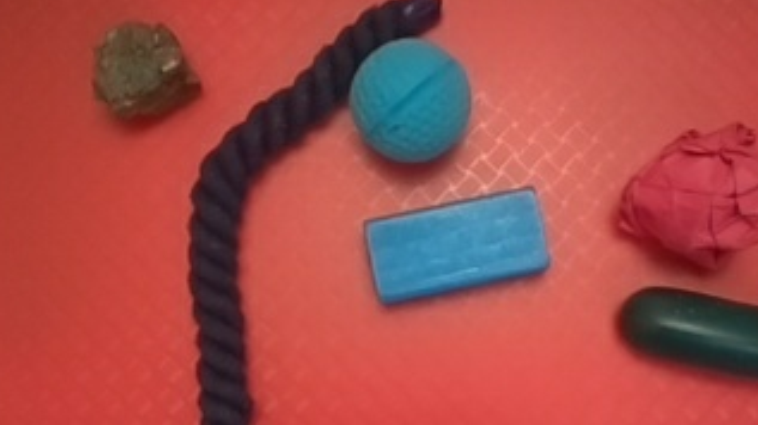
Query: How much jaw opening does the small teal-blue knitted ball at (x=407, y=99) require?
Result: 3.9 centimeters
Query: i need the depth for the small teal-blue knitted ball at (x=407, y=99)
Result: 25.4 centimeters
